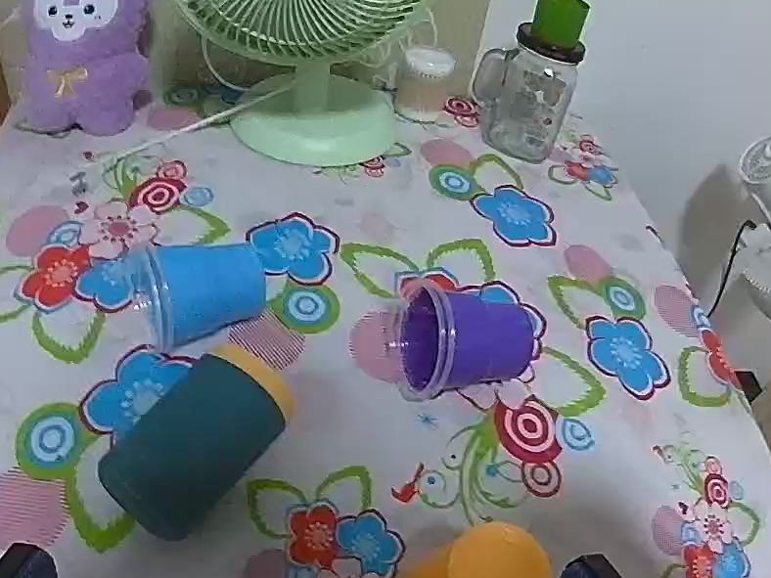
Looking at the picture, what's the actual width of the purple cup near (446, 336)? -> about 0.063 m
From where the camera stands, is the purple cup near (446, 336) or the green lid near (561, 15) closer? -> the purple cup
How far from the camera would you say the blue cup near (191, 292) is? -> about 0.387 m
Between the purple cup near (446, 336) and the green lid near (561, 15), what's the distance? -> about 0.393 m
